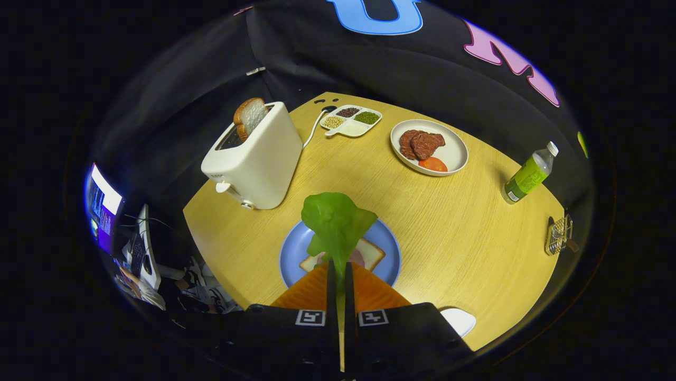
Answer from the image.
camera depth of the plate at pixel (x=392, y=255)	257 mm
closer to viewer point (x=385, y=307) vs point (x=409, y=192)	point (x=385, y=307)
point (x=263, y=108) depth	276 mm
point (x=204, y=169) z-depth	225 mm
